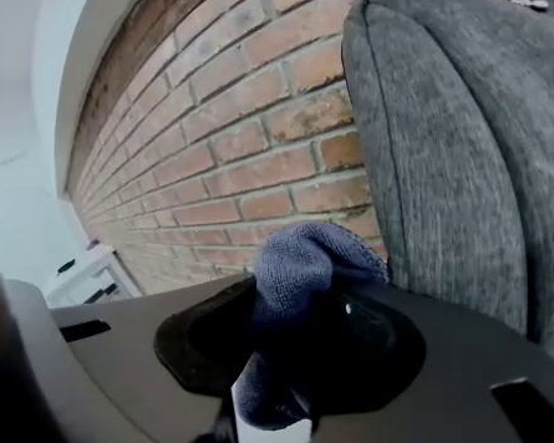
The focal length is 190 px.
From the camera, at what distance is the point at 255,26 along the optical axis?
177 millimetres

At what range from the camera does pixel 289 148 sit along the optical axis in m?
0.257

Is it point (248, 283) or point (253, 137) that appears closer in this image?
point (248, 283)

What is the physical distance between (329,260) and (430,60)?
109 millimetres

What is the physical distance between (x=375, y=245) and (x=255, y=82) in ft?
1.021

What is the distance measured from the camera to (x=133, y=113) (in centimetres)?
37.5

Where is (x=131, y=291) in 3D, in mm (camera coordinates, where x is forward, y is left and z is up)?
(1185, 1032, -541)

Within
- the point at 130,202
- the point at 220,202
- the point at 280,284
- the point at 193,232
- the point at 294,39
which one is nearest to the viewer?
the point at 280,284

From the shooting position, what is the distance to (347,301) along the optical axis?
76 mm

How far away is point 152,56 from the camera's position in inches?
10.46

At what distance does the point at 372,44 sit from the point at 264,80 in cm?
18.3

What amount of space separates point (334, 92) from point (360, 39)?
11.2 cm

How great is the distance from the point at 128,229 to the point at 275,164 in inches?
32.54

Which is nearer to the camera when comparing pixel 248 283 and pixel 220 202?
pixel 248 283

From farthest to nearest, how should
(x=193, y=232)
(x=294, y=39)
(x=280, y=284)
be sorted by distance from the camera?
(x=193, y=232) > (x=294, y=39) > (x=280, y=284)

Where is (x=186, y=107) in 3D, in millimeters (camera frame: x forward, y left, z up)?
(297, 178, 207)

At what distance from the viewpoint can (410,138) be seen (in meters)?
0.061

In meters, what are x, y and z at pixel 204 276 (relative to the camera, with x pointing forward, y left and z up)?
(0.588, 0.226, -0.179)

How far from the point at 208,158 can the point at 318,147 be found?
0.211 m

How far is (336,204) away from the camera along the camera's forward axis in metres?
0.272

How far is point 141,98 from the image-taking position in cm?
33.8

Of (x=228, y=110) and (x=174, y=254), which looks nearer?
(x=228, y=110)

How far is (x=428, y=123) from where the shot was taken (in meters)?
0.054
